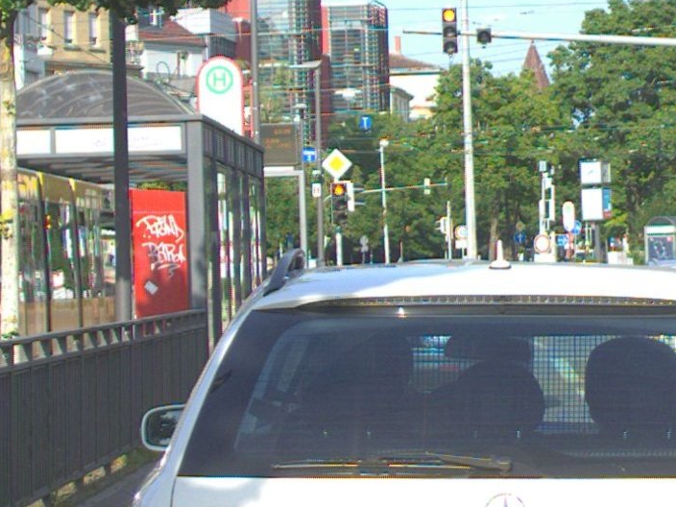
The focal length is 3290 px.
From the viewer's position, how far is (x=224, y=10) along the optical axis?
2065 centimetres

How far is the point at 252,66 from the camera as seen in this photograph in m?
38.1

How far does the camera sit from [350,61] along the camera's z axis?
53349 millimetres

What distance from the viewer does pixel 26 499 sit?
1602 cm

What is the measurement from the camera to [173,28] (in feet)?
68.6

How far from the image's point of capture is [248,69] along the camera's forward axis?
38.1 meters
